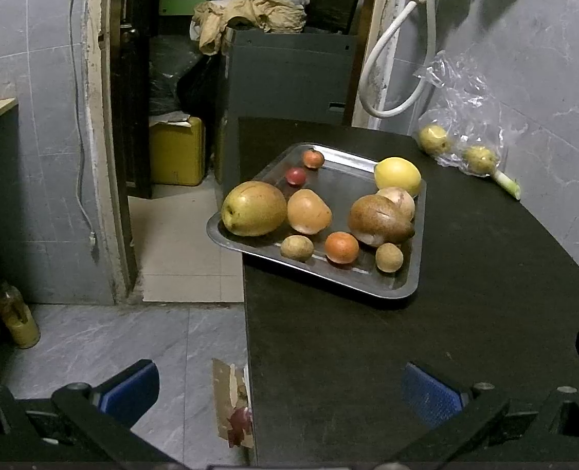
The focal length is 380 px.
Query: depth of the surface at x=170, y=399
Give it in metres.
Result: 0.977 metres
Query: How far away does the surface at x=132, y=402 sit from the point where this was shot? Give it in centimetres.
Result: 10.3 centimetres
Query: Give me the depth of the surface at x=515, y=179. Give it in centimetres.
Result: 60.6 centimetres
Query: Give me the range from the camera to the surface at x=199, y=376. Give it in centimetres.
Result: 106.0 centimetres
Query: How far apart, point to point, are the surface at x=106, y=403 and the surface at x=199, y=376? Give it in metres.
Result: 1.066 metres
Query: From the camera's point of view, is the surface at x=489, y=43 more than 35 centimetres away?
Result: Yep
